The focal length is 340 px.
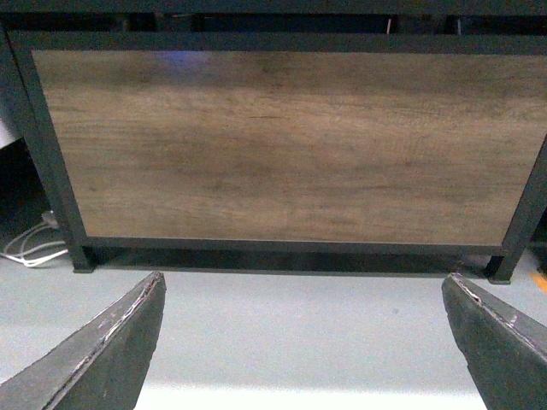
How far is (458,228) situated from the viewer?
0.737 meters

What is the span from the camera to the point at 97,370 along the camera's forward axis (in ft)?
0.223

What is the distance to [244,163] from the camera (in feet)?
2.179

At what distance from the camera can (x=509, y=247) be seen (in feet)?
2.506

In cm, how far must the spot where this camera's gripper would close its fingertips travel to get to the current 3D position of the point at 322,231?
65.8

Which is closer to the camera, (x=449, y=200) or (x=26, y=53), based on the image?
(x=26, y=53)

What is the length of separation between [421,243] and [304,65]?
0.466 m

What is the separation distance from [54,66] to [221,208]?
392 mm

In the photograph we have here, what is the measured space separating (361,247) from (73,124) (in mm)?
639

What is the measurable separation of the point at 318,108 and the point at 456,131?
10.24 inches

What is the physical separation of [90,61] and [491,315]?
0.674 m

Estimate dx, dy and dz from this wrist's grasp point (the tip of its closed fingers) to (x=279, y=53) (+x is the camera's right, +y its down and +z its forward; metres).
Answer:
(0.002, -0.279, 0.457)

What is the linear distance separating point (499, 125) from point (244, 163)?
1.557ft

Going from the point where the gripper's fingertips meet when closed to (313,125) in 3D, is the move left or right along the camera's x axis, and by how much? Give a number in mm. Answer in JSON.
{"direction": "right", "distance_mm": 64}

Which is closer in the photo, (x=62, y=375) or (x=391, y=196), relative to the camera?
(x=62, y=375)

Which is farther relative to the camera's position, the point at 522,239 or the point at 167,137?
the point at 522,239

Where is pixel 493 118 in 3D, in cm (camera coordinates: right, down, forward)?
(39.5, -16.4, 60.5)

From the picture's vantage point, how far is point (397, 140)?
0.631m

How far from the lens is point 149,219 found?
74.7 centimetres

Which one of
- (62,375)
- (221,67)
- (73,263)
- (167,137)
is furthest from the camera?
(73,263)

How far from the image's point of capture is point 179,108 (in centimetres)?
60.9

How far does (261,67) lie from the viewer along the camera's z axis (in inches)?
22.41

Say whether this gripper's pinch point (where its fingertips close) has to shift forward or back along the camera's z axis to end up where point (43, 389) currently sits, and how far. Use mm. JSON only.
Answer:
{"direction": "back", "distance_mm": 41}

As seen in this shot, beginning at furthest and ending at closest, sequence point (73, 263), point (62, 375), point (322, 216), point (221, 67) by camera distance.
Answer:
point (73, 263) → point (322, 216) → point (221, 67) → point (62, 375)

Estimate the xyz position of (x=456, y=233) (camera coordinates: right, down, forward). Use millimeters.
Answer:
(403, 53, 744)

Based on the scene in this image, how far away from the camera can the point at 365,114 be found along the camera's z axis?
1.989 feet

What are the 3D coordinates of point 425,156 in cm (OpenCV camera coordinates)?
(29.0, -10.1, 64.8)
